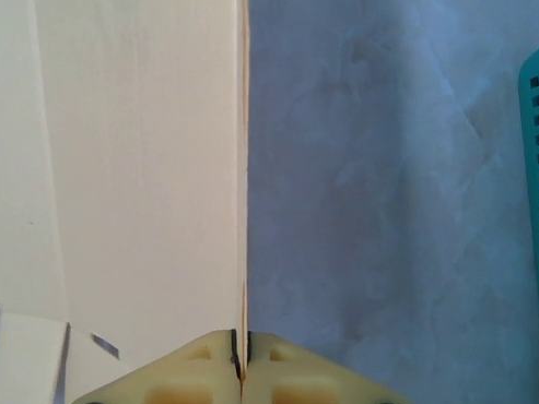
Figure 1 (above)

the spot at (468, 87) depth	26 cm
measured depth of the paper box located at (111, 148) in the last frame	15 cm
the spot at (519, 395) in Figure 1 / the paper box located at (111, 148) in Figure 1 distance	27 cm
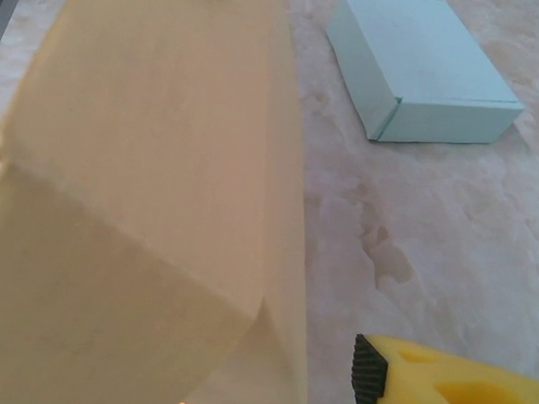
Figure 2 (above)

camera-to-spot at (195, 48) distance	6 cm
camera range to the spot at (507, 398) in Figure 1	26 cm
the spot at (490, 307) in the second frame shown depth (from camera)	27 cm
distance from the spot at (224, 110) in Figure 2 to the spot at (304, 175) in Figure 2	24 cm
